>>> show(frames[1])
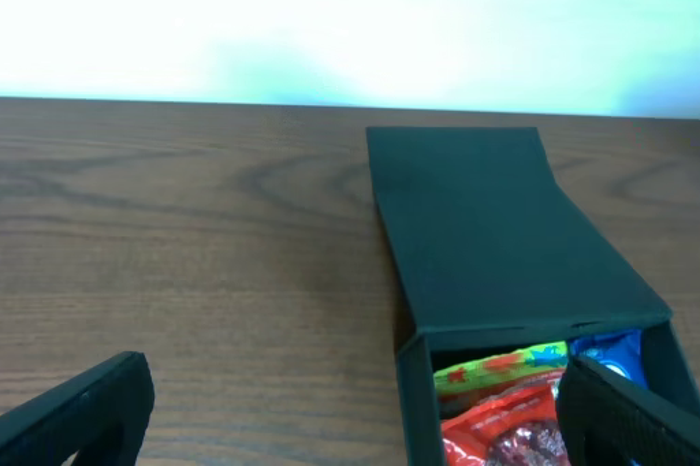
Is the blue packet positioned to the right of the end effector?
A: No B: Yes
B
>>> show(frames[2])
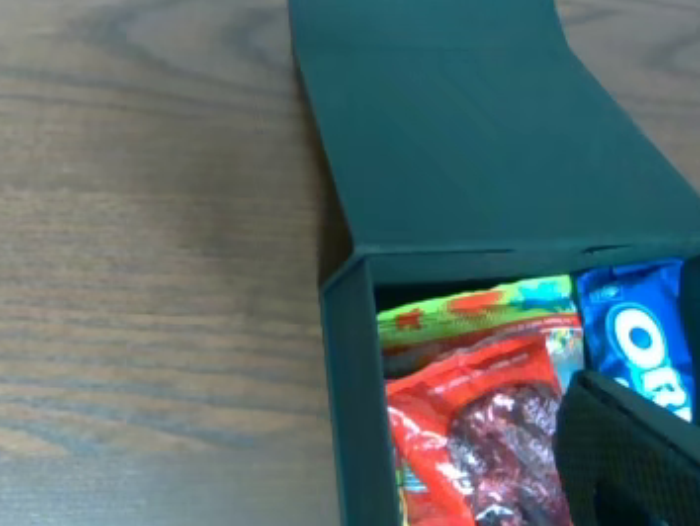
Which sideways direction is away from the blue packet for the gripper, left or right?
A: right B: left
B
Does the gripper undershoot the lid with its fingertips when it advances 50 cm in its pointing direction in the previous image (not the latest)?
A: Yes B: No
B
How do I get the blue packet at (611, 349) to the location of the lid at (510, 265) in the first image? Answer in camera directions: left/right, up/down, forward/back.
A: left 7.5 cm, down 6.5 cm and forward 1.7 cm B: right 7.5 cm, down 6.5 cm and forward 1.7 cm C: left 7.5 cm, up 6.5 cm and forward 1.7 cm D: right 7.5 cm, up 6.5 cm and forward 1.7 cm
C
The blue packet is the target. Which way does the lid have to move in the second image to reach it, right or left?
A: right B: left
A
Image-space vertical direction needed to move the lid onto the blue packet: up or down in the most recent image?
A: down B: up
A
